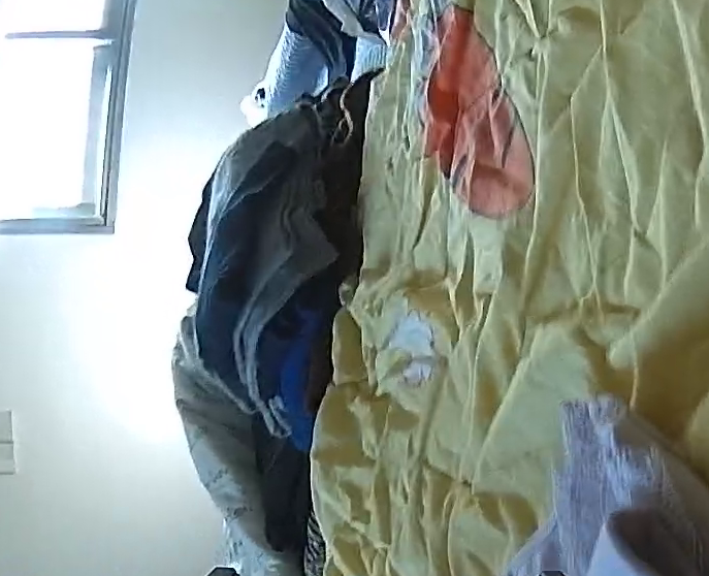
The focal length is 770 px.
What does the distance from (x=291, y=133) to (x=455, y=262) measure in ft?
1.066

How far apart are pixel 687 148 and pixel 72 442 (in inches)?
77.53

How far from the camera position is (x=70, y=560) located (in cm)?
190.2

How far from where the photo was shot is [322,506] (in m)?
0.562

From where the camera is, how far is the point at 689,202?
196 millimetres

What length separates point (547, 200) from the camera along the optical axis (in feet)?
0.920

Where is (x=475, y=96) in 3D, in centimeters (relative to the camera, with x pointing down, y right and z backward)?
(-9.3, 5.7, -36.0)

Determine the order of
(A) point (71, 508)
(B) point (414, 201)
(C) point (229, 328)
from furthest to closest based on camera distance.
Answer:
(A) point (71, 508) → (C) point (229, 328) → (B) point (414, 201)

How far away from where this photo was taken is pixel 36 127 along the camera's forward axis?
195.1 cm

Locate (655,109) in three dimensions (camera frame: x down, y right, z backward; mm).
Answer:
(-55, 88, -212)

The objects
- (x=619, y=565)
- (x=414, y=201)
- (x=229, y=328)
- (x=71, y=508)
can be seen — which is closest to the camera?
(x=619, y=565)

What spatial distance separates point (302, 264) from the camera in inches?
23.41

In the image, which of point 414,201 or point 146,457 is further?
point 146,457

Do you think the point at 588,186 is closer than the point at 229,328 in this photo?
Yes

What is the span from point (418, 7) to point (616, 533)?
1.213 ft

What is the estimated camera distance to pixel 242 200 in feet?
2.050

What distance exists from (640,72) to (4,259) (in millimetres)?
1970

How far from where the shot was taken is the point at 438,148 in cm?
40.8

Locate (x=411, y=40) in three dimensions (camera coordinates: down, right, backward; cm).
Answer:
(-16.0, 3.5, -47.8)

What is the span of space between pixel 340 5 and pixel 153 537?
1.687 metres

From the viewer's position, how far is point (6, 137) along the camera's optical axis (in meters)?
1.931

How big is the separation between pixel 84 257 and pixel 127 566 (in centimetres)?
83.9

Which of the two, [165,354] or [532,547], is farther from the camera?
[165,354]
